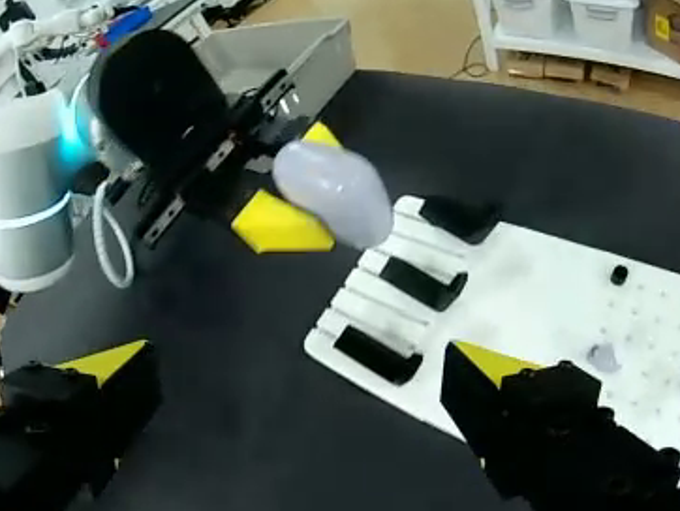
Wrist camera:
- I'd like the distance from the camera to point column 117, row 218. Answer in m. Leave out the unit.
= 0.524
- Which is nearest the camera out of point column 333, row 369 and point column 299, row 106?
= point column 333, row 369
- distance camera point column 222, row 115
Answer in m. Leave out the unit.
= 0.216
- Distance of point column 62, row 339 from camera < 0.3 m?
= nope
